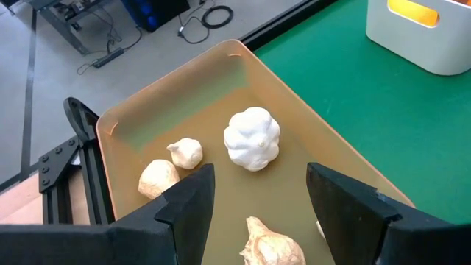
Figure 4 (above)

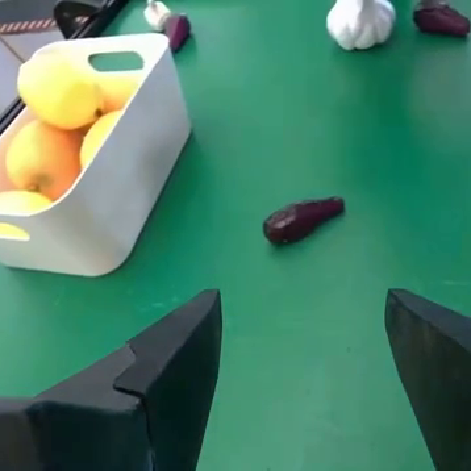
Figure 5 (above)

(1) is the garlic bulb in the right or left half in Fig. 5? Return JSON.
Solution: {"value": "right"}
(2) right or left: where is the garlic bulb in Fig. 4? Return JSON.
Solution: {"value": "left"}
